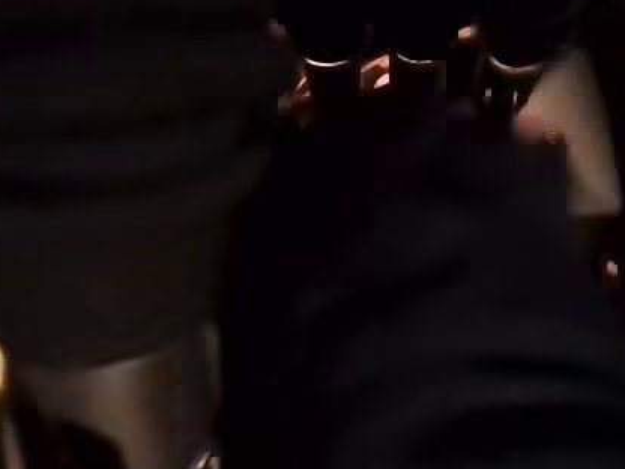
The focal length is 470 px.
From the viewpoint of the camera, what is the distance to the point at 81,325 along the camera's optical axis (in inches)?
2.71

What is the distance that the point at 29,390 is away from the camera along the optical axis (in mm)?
74

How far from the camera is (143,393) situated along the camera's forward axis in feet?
0.253

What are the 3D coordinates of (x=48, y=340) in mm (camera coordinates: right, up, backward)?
(-37, -15, -69)

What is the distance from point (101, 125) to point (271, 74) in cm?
2.1

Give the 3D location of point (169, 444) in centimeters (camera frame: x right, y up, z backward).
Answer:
(-2.5, -3.7, -8.2)

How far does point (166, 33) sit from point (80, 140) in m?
0.015

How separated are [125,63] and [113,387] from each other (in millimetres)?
48

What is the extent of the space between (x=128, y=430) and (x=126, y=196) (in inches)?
1.63

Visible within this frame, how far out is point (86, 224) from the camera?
5.9cm

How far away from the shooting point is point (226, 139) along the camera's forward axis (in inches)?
2.52

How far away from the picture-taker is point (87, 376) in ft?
0.237

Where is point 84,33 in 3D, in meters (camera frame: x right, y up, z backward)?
(-0.022, 0.019, -0.051)

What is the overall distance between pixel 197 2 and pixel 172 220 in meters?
0.025

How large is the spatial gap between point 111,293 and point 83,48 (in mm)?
32

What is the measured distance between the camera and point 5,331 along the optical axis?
68 mm

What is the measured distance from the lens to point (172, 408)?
81 mm

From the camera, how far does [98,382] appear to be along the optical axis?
73 mm
